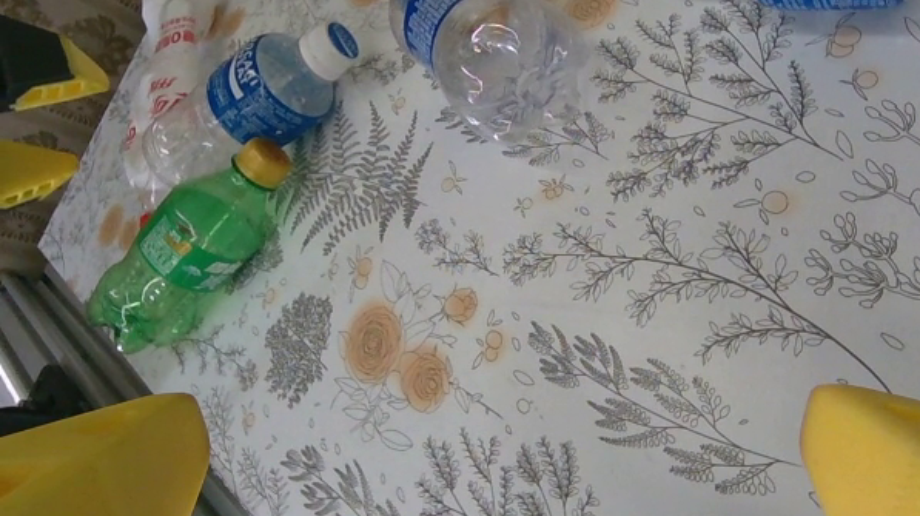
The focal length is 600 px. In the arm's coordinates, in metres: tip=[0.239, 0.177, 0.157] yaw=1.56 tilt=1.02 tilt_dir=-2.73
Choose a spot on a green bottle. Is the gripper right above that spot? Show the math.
Green bottle: at (210, 222)
Spot straight below the gripper: (740, 447)
Error right in the picture ~ -0.263 m
Error up in the picture ~ 0.129 m
Picture right, in the arm's axes = (cos(yaw), sin(yaw)) = (cos(1.56), sin(1.56)) = (0.011, 1.000)
Picture up, in the arm's axes = (-sin(yaw), cos(yaw)) = (-1.000, 0.011)
Move = error right * picture right + error up * picture up = -0.263 * (0.011, 1.000) + 0.129 * (-1.000, 0.011) = (-0.132, -0.262) m
New position = tip + move = (0.239, 0.177) + (-0.132, -0.262) = (0.107, -0.085) m
Length of the move = sqrt((-0.132)**2 + (-0.262)**2) = 0.293 m
Lined up (within 0.02 m)? 0.293 >= 0.02, so no
